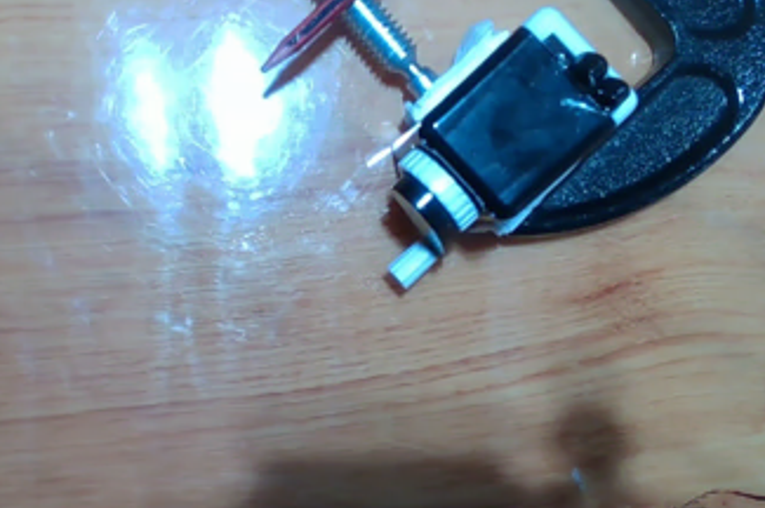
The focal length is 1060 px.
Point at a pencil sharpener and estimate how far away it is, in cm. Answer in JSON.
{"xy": [530, 99], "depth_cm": 34.2}
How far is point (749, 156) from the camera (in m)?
0.425
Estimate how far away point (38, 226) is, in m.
0.428
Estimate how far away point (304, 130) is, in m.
0.426
